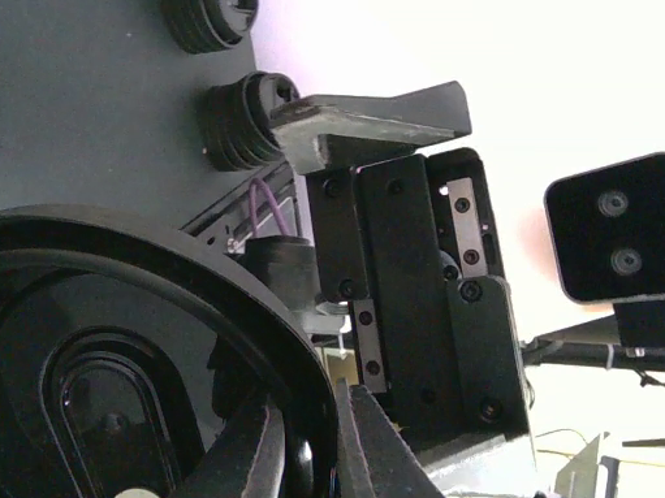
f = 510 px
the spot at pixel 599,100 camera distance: 0.578 m
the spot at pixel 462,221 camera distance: 0.195 m
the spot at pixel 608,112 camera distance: 0.581 m
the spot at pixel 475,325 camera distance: 0.177 m
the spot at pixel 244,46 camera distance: 0.578 m
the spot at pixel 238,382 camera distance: 0.092 m
